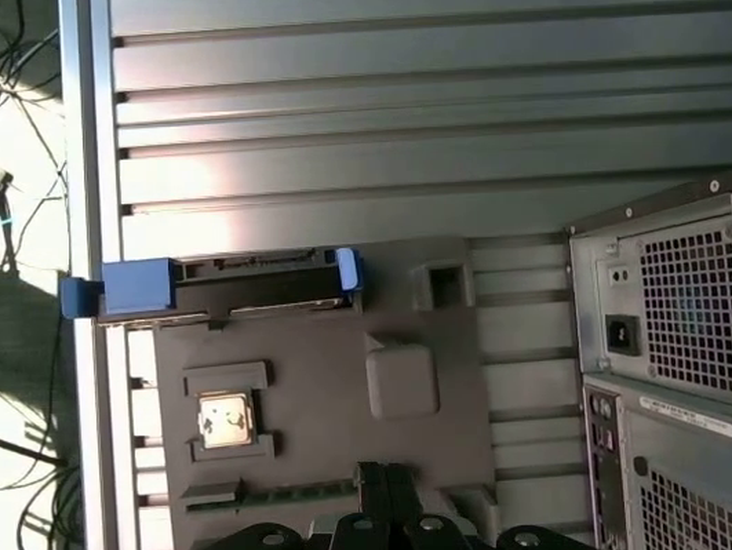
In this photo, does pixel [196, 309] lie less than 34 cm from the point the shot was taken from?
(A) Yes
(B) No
(A) Yes
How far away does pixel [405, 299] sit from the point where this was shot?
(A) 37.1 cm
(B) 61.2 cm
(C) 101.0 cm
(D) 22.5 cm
(A) 37.1 cm
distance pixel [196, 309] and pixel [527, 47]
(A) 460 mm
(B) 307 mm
(B) 307 mm
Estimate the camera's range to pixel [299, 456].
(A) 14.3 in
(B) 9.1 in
(A) 14.3 in
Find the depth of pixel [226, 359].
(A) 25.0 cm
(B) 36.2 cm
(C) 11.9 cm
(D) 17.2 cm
(B) 36.2 cm
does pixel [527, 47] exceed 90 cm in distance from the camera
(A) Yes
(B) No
(B) No
